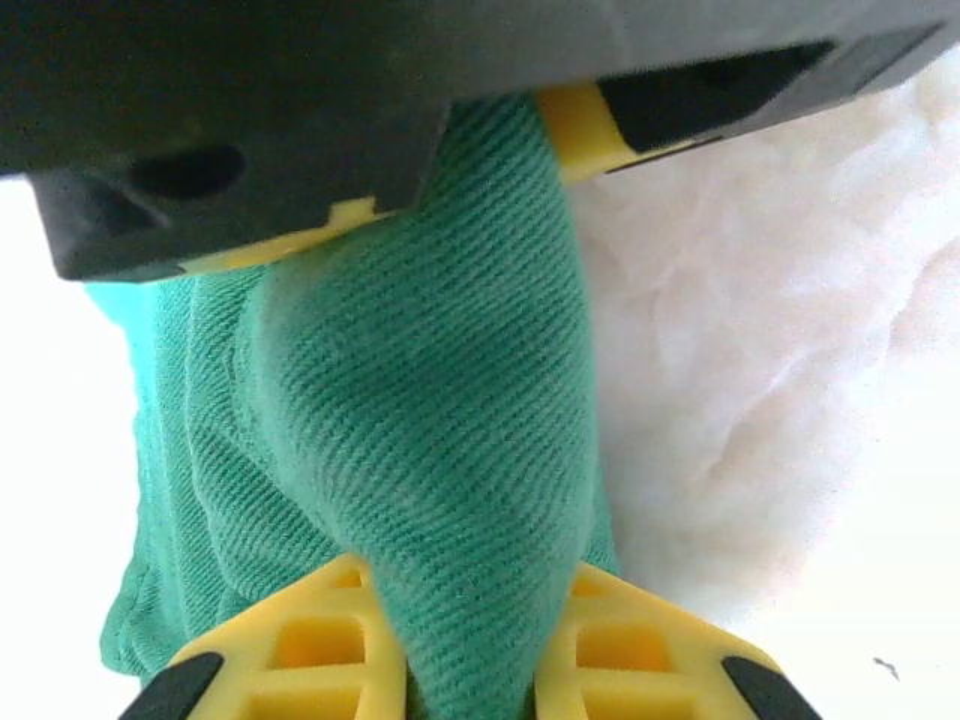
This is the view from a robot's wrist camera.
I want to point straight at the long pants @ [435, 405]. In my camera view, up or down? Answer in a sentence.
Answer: In image space, the end effector points at the long pants @ [435, 405] after moving up.
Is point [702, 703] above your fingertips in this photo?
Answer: No.
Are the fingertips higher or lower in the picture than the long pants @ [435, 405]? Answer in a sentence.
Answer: The fingertips are lower in the picture.
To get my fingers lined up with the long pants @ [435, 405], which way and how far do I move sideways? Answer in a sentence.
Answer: Lining my fingers up with the long pants @ [435, 405] takes a sideways move of 4 mm to the left.
